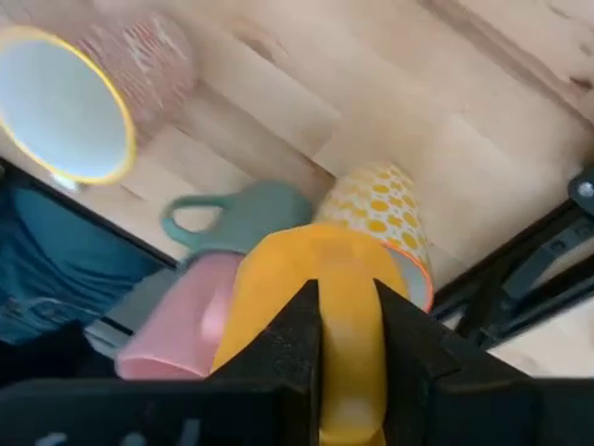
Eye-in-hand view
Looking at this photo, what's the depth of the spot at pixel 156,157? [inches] Approximately 13.9 in.
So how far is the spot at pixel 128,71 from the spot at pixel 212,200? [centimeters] Approximately 12.5 cm.
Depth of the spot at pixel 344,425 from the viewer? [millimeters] Approximately 82 mm.
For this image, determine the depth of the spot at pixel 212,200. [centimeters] Approximately 31.6 cm.
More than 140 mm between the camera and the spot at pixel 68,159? Yes.
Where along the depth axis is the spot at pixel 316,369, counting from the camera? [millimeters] Approximately 69 mm.
